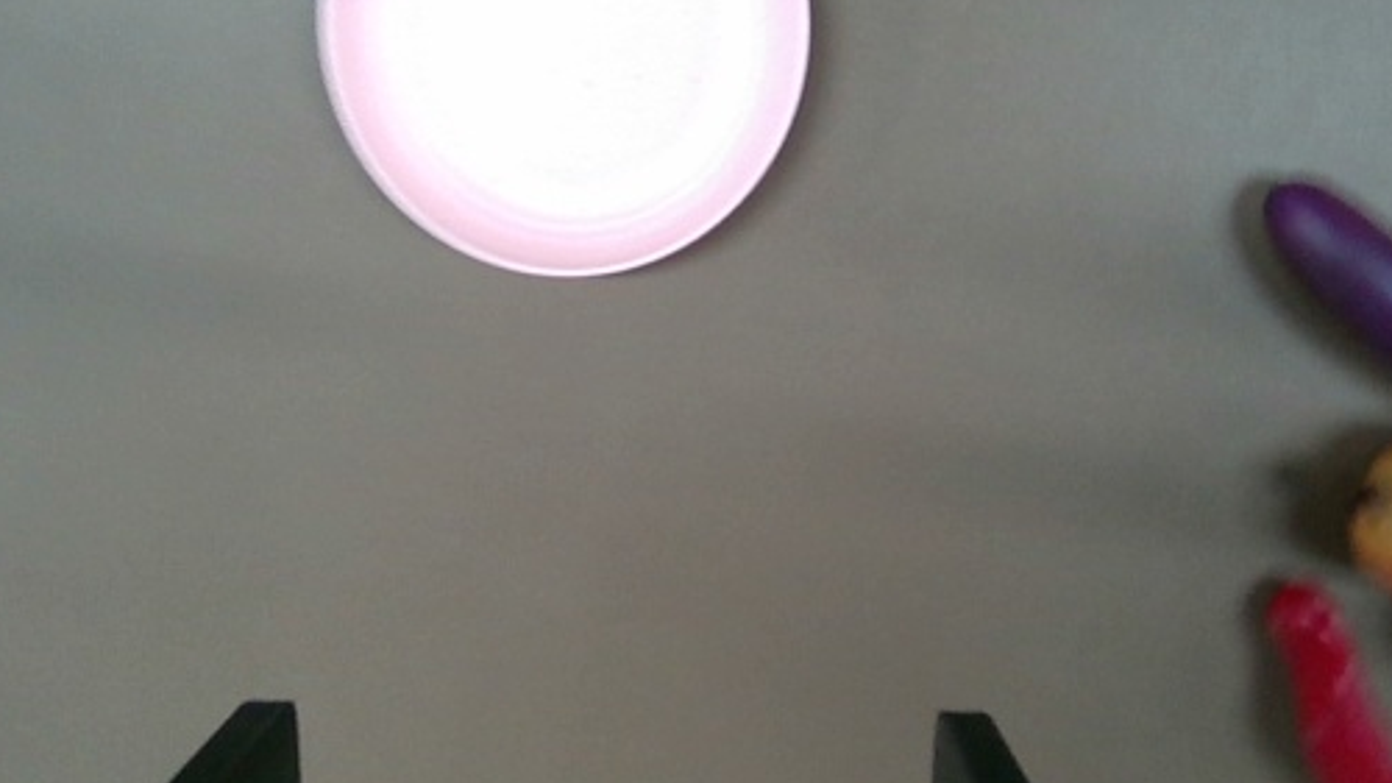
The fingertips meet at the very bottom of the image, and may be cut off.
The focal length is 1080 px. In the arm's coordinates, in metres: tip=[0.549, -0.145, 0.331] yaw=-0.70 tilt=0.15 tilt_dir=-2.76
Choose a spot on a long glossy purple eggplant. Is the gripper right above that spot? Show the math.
Long glossy purple eggplant: pixel (1354, 266)
Spot straight below the gripper: (713, 341)
Gap right in the picture ≈ 0.254 m
Gap up in the picture ≈ 0.036 m
Picture right, in the arm's axes = (cos(yaw), sin(yaw)) = (cos(-0.70), sin(-0.70)) = (0.765, -0.644)
Picture up, in the arm's axes = (-sin(yaw), cos(yaw)) = (0.644, 0.765)
Move = gap right × picture right + gap up × picture up = 0.254 × (0.765, -0.644) + 0.036 × (0.644, 0.765) = (0.217, -0.136) m
Target = tip + move = (0.549, -0.145) + (0.217, -0.136) = (0.766, -0.281) m
Distance to move = √(0.217² + (-0.136)²) = 0.256 m
Lined up (within 0.02 m)? 0.256 ≥ 0.02, so no
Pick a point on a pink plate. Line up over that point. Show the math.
Pink plate: pixel (569, 23)
Spot straight below the gripper: (713, 341)
Gap right in the picture ≈ -0.058 m
Gap up in the picture ≈ 0.138 m
Picture right, in the arm's axes = (cos(yaw), sin(yaw)) = (cos(-0.70), sin(-0.70)) = (0.765, -0.644)
Picture up, in the arm's axes = (-sin(yaw), cos(yaw)) = (0.644, 0.765)
Move = gap right × picture right + gap up × picture up = -0.058 × (0.765, -0.644) + 0.138 × (0.644, 0.765) = (0.045, 0.143) m
Target = tip + move = (0.549, -0.145) + (0.045, 0.143) = (0.594, -0.002) m
Distance to move = √(0.045² + 0.143²) = 0.150 m
Lined up already (within 0.02 m)? 0.150 ≥ 0.02, so no
